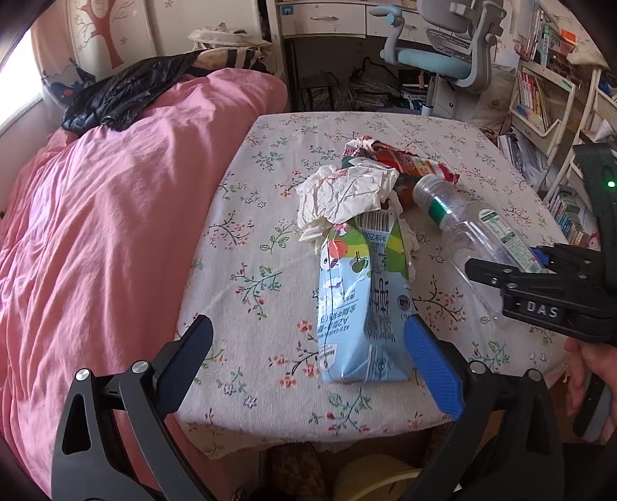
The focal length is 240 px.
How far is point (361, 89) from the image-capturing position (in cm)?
123.6

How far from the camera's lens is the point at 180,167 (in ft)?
0.88

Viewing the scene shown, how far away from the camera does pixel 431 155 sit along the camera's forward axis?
31.5 centimetres

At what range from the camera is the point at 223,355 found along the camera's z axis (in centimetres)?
16.0

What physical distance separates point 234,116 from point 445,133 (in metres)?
0.41

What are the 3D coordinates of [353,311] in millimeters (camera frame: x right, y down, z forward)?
(27, 35, 131)

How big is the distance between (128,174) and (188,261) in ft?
0.50

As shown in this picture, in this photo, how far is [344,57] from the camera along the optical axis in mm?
1220

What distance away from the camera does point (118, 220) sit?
0.19m

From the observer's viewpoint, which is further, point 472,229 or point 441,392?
point 472,229

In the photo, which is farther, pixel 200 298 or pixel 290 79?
pixel 290 79

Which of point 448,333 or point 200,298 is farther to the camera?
point 200,298

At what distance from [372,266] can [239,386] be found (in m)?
0.13

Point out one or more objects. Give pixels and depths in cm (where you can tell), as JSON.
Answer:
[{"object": "bed", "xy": [96, 231]}, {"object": "desk chair", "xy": [436, 46]}, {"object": "flattened carton", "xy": [359, 305], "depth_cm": 13.1}]

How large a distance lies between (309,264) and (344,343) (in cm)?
9.8

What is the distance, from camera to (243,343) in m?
0.17

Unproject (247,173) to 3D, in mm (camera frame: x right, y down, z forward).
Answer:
(-79, -103, 298)

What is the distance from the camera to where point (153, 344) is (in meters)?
0.16
